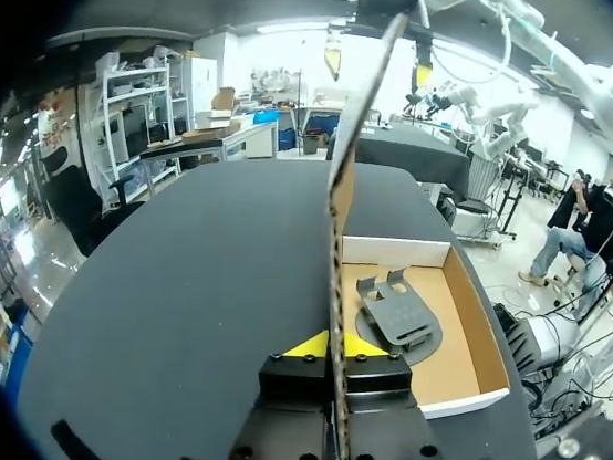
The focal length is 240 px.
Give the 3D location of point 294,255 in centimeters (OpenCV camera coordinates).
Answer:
(-1.6, 3.5, 31.4)

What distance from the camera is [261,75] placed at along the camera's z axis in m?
3.95

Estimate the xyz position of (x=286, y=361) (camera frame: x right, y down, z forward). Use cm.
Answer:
(-0.9, 4.7, 7.5)

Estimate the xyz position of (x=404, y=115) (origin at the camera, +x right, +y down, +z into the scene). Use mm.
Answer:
(1602, -2016, 3407)

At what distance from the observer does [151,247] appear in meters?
0.34

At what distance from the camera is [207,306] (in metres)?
0.24

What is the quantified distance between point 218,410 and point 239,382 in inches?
1.38

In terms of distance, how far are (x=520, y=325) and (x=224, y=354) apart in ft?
3.63

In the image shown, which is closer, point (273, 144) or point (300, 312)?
point (300, 312)

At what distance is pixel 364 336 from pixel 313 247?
0.514ft

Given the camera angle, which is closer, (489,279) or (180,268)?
(180,268)

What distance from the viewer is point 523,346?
1.794ft

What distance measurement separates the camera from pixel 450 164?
39.50 inches

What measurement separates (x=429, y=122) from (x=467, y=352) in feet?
13.60

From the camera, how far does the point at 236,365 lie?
0.596 ft

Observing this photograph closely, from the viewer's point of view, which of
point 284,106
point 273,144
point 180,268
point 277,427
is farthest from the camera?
point 284,106

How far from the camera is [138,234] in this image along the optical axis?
381 mm

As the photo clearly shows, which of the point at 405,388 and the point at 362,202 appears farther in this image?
the point at 362,202

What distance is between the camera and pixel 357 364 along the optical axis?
0.232ft

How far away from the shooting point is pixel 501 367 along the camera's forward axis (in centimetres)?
11.1

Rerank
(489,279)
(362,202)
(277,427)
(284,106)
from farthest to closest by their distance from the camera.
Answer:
(284,106)
(489,279)
(362,202)
(277,427)

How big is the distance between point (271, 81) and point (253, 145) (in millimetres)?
1757

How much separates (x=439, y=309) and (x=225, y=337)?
8.99 inches
